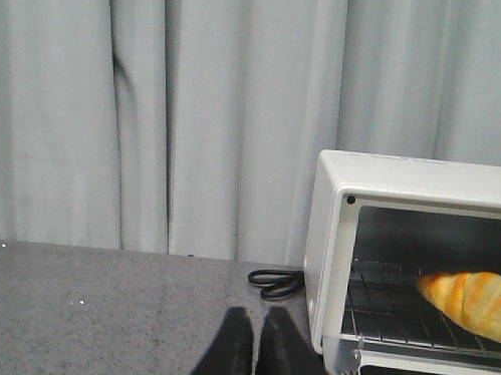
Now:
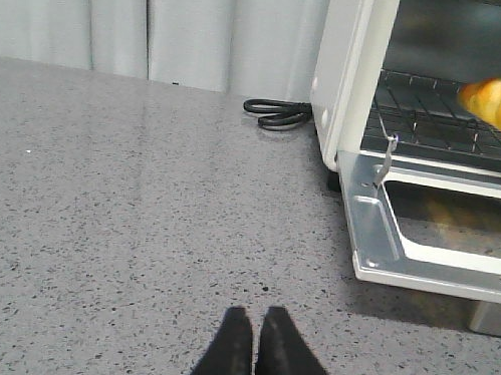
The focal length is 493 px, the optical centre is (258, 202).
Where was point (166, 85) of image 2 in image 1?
[183, 258]
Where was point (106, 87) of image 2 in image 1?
[134, 268]
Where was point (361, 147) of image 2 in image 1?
[342, 331]
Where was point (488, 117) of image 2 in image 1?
[440, 307]
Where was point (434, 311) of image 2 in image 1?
out of view
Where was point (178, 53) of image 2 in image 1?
[192, 231]
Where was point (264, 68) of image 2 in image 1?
[265, 238]
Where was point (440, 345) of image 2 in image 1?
out of view
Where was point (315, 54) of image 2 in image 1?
[306, 227]
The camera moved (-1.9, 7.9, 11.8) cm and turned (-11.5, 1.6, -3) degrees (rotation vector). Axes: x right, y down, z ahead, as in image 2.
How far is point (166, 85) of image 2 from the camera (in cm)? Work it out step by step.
Same point in image 1: (183, 258)
Lens distortion: small
Corrected for the turn = (183, 258) rotated by (11.5, -1.6, 3) degrees = (169, 154)
Disparity in y = 154 - 85 = 69 px
Pixels from centre = 154 - 202 = -48 px
Depth = (focal length × move down - pixels from centre × move ahead) / disparity = (493 × 7.9 - (-48) × 11.8) / 69 = (3894.7 - (-566.4)) / 69 = 4461.1 / 69 = 64.7 cm
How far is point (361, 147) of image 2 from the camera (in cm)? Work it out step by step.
Same point in image 1: (342, 331)
Lens distortion: small
Corrected for the turn = (342, 331) rotated by (11.5, -1.6, 3) degrees = (321, 233)
Disparity in y = 233 - 147 = 86 px
Pixels from centre = 233 - 202 = 31 px
Depth = (focal length × move down - pixels from centre × move ahead) / disparity = (493 × 7.9 - 31 × 11.8) / 86 = (3894.7 - 365.8) / 86 = 3528.9 / 86 = 41.0 cm
